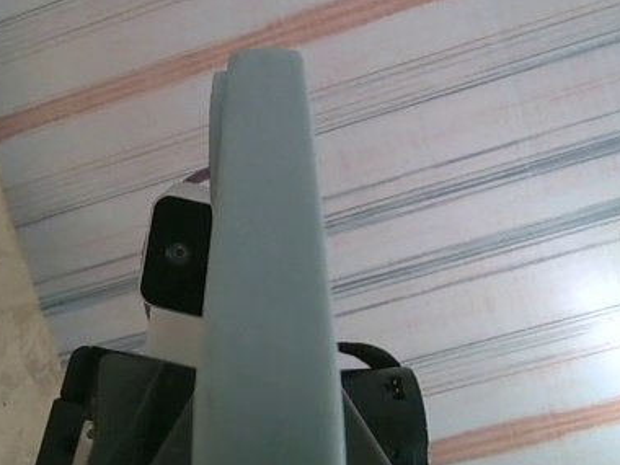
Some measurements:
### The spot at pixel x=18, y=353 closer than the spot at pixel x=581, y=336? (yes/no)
yes

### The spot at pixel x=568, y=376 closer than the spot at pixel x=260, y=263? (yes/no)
no

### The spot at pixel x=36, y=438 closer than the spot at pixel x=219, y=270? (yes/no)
no

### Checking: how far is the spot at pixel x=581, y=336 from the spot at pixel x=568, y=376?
roughly 1.9 inches

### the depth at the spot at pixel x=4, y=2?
roughly 27.6 inches

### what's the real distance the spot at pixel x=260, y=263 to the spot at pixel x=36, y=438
roughly 25.8 inches

